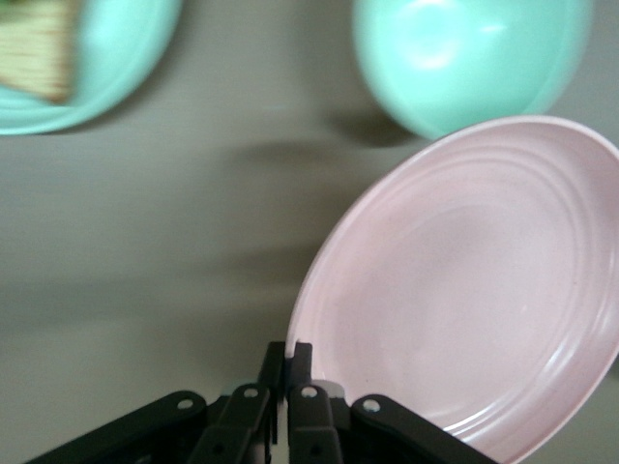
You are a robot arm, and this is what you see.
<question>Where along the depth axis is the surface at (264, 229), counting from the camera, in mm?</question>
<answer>271 mm</answer>
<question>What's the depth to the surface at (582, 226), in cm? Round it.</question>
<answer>19 cm</answer>
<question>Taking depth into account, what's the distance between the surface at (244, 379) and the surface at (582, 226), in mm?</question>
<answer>254 mm</answer>
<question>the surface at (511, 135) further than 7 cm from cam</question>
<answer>yes</answer>
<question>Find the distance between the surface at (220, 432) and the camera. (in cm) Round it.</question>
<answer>9 cm</answer>
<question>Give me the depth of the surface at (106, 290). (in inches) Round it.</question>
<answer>10 in</answer>
